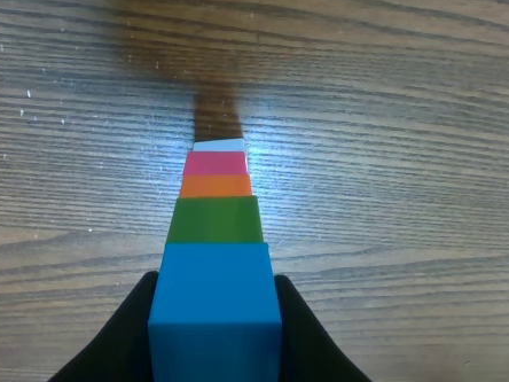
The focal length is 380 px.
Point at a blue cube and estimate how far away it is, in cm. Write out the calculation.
Position in the image: (216, 313)
Edge pixels: (151, 312), (279, 312)
Size in the image = 279 - 151 = 128 px
Real size: about 2.5 cm
Depth = focal length * real size / size in the image = 380 * 2.5 / 128 = 7.4 cm
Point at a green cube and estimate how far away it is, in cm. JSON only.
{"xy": [220, 219], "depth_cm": 10.4}
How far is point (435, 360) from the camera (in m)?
0.259
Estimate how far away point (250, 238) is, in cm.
9.6
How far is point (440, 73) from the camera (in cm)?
17.9
